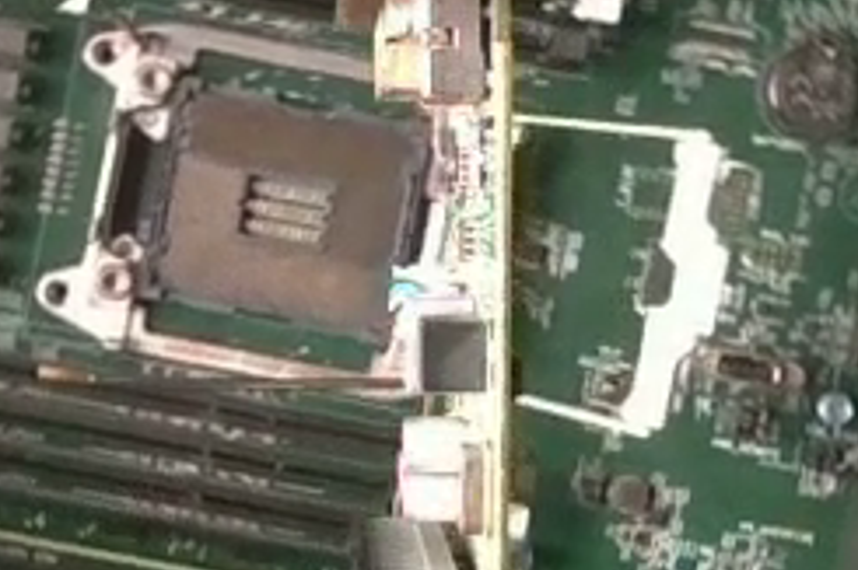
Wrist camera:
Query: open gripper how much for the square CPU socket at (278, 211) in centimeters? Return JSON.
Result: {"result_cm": 6.1}
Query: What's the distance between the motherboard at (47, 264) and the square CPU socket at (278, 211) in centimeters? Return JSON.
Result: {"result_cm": 5.4}
